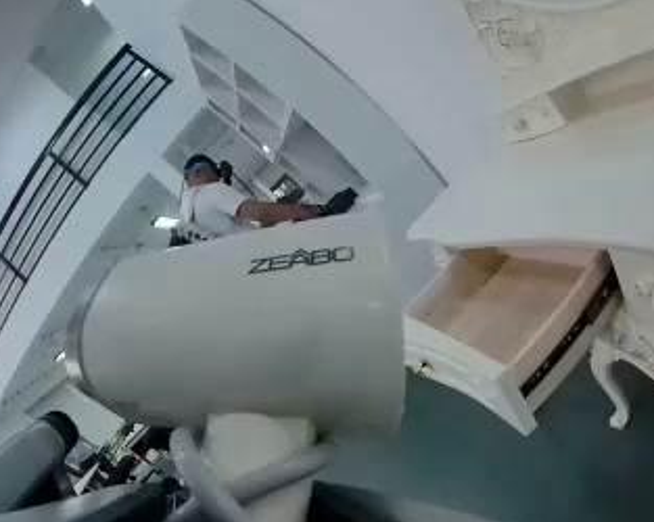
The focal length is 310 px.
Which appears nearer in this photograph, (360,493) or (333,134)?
(360,493)

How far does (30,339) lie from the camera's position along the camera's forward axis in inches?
110.34

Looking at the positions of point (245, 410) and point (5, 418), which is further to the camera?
point (5, 418)

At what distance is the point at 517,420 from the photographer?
349 millimetres

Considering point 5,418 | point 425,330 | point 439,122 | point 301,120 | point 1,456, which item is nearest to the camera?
point 1,456

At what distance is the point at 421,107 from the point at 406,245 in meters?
0.541

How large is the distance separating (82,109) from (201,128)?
4.794ft

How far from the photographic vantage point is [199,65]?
1519 millimetres

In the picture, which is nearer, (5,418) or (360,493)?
(360,493)

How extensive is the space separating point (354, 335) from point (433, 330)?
16.75 inches

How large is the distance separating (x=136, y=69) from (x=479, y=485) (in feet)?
14.301

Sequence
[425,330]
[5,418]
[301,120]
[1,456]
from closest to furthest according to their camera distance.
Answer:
[1,456] < [425,330] < [301,120] < [5,418]

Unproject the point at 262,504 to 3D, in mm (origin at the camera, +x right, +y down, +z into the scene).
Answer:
(-15, 69, 72)

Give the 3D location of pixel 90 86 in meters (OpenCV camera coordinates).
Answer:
(-2.543, -2.222, 2.896)

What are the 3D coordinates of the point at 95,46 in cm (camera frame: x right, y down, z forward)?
(-269.2, -298.1, 310.1)

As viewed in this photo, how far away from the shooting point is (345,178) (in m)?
1.969

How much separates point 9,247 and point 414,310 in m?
4.531

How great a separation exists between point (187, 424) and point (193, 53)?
1753mm

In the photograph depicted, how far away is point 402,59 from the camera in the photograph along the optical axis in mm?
964

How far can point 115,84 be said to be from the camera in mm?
2980

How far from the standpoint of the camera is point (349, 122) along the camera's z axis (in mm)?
1281

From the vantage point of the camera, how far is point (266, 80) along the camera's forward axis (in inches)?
47.19

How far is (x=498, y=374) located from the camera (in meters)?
0.333
